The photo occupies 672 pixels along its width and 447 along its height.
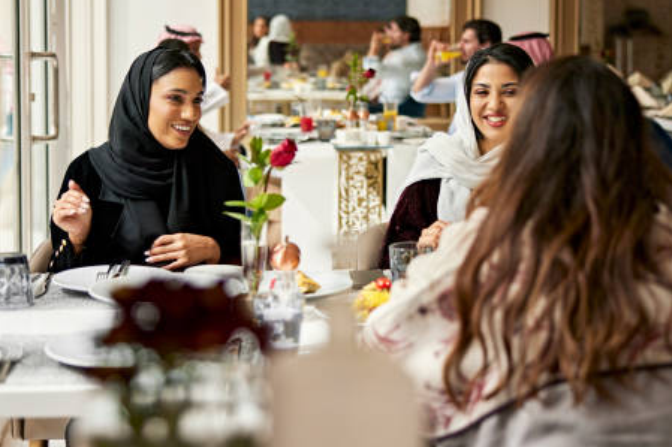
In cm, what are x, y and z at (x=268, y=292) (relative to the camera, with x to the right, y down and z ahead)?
(-11, 11, 191)

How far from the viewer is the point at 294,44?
7.79 meters

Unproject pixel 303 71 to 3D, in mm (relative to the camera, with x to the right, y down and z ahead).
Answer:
(-223, -1035, 7847)

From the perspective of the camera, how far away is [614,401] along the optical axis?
1414 millimetres

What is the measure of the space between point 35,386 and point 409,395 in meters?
1.00

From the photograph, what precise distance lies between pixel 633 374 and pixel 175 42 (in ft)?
9.94

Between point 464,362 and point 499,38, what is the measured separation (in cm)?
492

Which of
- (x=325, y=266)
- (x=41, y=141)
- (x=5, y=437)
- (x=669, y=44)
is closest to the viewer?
(x=5, y=437)

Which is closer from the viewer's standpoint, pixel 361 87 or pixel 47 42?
pixel 47 42

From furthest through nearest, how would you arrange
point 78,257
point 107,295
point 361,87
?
point 361,87
point 78,257
point 107,295

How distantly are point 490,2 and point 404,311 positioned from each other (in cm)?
660

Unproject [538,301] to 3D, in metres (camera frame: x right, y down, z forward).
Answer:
(0.25, 0.09, 1.43)

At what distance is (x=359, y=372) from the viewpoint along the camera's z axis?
0.80 metres

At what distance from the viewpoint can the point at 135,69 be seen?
3104mm

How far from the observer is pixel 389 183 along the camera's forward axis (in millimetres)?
5832

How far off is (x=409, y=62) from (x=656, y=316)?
21.0 ft

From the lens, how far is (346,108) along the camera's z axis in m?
7.13

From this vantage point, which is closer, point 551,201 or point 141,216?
point 551,201

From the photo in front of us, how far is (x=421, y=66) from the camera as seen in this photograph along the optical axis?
7.70 metres

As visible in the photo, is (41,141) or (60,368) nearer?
(60,368)

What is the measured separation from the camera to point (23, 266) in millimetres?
2187

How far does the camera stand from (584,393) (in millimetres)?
1411

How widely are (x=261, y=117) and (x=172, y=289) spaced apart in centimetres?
614
